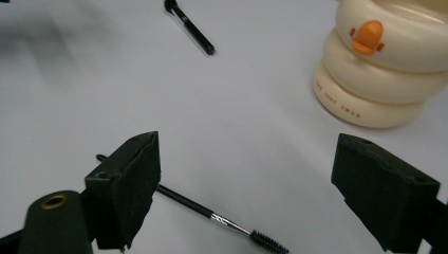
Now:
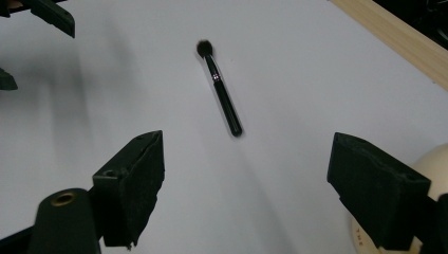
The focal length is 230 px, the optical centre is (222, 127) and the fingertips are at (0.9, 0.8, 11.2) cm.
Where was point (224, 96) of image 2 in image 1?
[195, 29]
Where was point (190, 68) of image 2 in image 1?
[160, 19]
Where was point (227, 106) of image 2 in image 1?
[198, 34]
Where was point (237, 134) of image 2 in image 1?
[210, 51]
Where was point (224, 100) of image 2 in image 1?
[195, 31]
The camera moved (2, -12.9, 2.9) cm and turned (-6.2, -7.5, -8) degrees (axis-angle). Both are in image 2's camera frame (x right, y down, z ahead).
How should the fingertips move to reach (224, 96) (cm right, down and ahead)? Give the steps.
In image 1: (195, 29)
Lens distortion: small
Without the rotation = (195, 29) rotated by (6.2, 7.5, 8) degrees = (241, -2)
Shift in y = -2 - 96 = -98 px
Pixels from centre = -2 - 127 = -129 px
Depth = (focal length × move down - pixels from centre × move ahead) / shift = (230 × (-12.9) - (-129) × 2.9) / (-98) = (-2967 - (-374.1)) / (-98) = -2592.9 / (-98) = 26.5 cm
Right of the camera = (x - centre x) × depth / focal length = (224 - 222) × 26.5 / 230 = 0.2 cm
Down from the camera = (y - centre y) × depth / focal length = (96 - 127) × 26.5 / 230 = -3.6 cm
From the fingertips = (right, down, depth) - fingertips = (0.2, -3.6, 26.5) - (0.9, 0.8, 11.2) = (-0.7, -4.4, 15.3) cm
Would closing now pinch that exact spot? no
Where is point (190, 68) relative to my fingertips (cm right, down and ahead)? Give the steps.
In image 1: (160, 19)
Lens distortion: small
Without the rotation = (160, 19) rotated by (6.2, 7.5, 8) degrees = (206, -16)
Shift in y = -16 - 68 = -84 px
Pixels from centre = -16 - 127 = -143 px
Depth = (focal length × move down - pixels from centre × move ahead) / shift = (230 × (-12.9) - (-143) × 2.9) / (-84) = (-2967 - (-414.7)) / (-84) = -2552.3 / (-84) = 30.4 cm
Right of the camera = (x - centre x) × depth / focal length = (190 - 222) × 30.4 / 230 = -4.2 cm
Down from the camera = (y - centre y) × depth / focal length = (68 - 127) × 30.4 / 230 = -7.8 cm
From the fingertips = (right, down, depth) - fingertips = (-4.2, -7.8, 30.4) - (0.9, 0.8, 11.2) = (-5.1, -8.6, 19.2) cm
Would closing now pinch that exact spot? no
